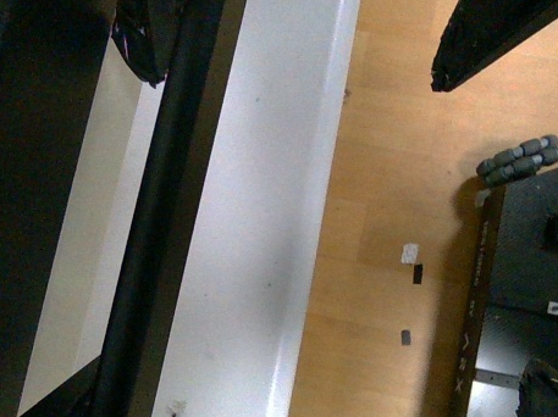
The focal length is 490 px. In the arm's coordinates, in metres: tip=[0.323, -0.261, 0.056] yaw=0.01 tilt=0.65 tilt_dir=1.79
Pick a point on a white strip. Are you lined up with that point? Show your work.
White strip: pixel (236, 317)
Going straight down, the gripper lands at: (338, 312)
Gap right in the picture ≈ -0.047 m
Gap up in the picture ≈ 0.003 m
Picture right, in the arm's axes = (cos(yaw), sin(yaw)) = (cos(0.01), sin(0.01)) = (1.000, 0.010)
Picture up, in the arm's axes = (-sin(yaw), cos(yaw)) = (-0.010, 1.000)
Move = gap right * picture right + gap up * picture up = -0.047 * (1.000, 0.010) + 0.003 * (-0.010, 1.000) = (-0.047, 0.003) m
New position = tip + move = (0.323, -0.261) + (-0.047, 0.003) = (0.276, -0.258) m
Length of the move = sqrt((-0.047)^2 + 0.003^2) = 0.047 m
Lined up (within 0.02 m)? 0.047 >= 0.02, so no
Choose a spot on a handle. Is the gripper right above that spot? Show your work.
Handle: pixel (149, 259)
Going straight down, the gripper lands at: (338, 312)
Gap right in the picture ≈ -0.025 m
Gap up in the picture ≈ 0.017 m
Picture right, in the arm's axes = (cos(yaw), sin(yaw)) = (cos(0.01), sin(0.01)) = (1.000, 0.010)
Picture up, in the arm's axes = (-sin(yaw), cos(yaw)) = (-0.010, 1.000)
Move = gap right * picture right + gap up * picture up = -0.025 * (1.000, 0.010) + 0.017 * (-0.010, 1.000) = (-0.025, 0.017) m
New position = tip + move = (0.323, -0.261) + (-0.025, 0.017) = (0.298, -0.244) m
Length of the move = sqrt((-0.025)^2 + 0.017^2) = 0.030 m
Lined up (within 0.02 m)? 0.030 >= 0.02, so no
